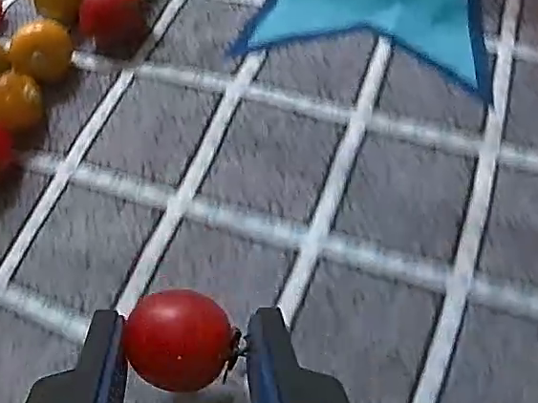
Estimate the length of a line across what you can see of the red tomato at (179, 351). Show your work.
Actual span ≈ 2.1 cm
Opposite edges: (179, 289), (179, 392)
Span in the image = 392 - 289 = 103 px
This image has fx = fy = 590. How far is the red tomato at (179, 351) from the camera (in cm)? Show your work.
Distance = focal length × actual span / span in the image = 590 × 2.1 / 103 = 12.0 cm
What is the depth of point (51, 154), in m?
0.185
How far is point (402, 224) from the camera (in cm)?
14.4
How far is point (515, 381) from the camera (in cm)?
11.5
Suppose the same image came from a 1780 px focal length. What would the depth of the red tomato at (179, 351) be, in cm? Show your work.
Distance = focal length × actual span / span in the image = 1780 × 2.1 / 103 = 36.3 cm
